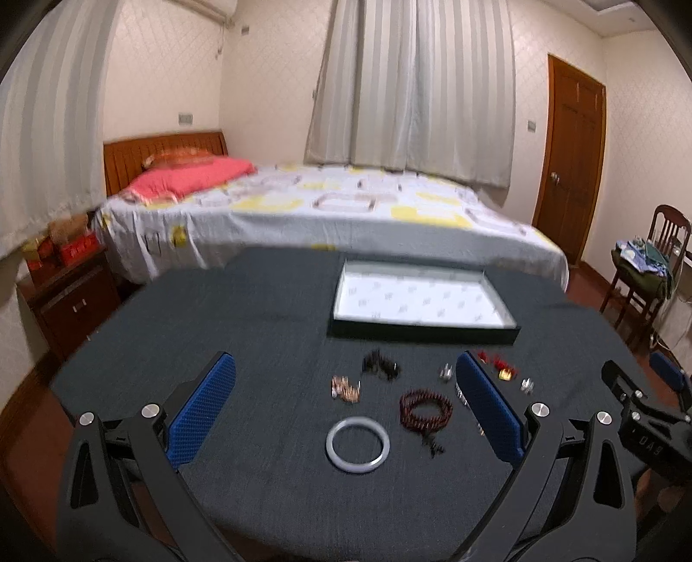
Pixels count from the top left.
the spot at pixel x=436, y=140 or the spot at pixel x=330, y=249 farther away ... the spot at pixel x=436, y=140
the spot at pixel x=230, y=67 or the spot at pixel x=343, y=482 farther away ... the spot at pixel x=230, y=67
the spot at pixel x=315, y=279 or the spot at pixel x=389, y=87 farther away ... the spot at pixel x=389, y=87
the spot at pixel x=504, y=124 z distance from camera ... 161 centimetres
distance the spot at pixel x=315, y=279 to the spot at pixel x=230, y=67 ... 244 centimetres
